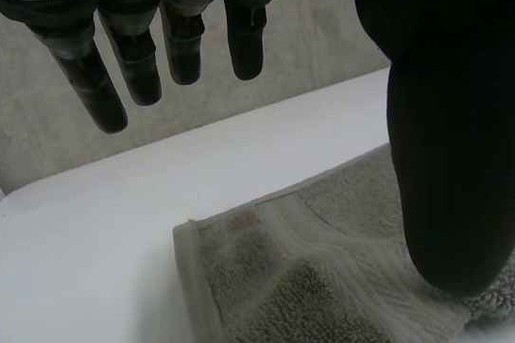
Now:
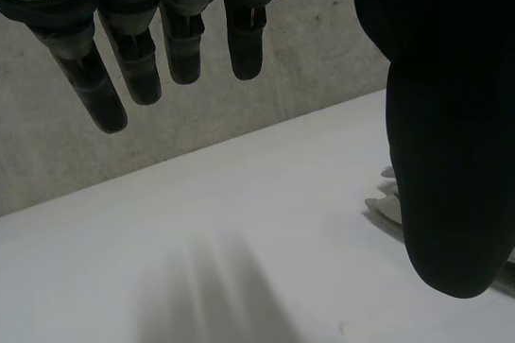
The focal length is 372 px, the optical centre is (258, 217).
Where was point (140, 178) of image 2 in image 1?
[172, 144]
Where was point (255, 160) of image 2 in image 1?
[293, 127]
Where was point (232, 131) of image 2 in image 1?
[265, 98]
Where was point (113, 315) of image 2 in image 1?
[162, 278]
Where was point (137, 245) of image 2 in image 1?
[178, 210]
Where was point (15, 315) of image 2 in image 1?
[61, 276]
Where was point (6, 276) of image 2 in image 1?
[46, 238]
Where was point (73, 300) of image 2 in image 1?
[118, 263]
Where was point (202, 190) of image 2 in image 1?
[240, 156]
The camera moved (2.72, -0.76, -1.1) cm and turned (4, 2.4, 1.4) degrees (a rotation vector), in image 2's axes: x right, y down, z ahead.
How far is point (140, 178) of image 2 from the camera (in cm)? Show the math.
In image 1: (172, 144)
Lens distortion: small
Without the rotation = (172, 144) rotated by (-4, -2.4, -1.4) degrees = (155, 172)
Disparity in x = 155 - 140 = 15 px
Pixels from centre = 155 - 258 = -103 px
Depth = (focal length * move right - pixels from centre * move ahead) / disparity = (372 * 2.72 - (-103) * (-1.1)) / 15 = (1011.84 - 113.3) / 15 = 898.54 / 15 = 59.9 cm
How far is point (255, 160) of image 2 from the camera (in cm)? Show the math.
In image 1: (293, 127)
Lens distortion: small
Without the rotation = (293, 127) rotated by (-4, -2.4, -1.4) degrees = (275, 154)
Disparity in x = 275 - 255 = 20 px
Pixels from centre = 275 - 258 = 17 px
Depth = (focal length * move right - pixels from centre * move ahead) / disparity = (372 * 2.72 - 17 * (-1.1)) / 20 = (1011.84 - (-18.7)) / 20 = 1030.54 / 20 = 51.5 cm
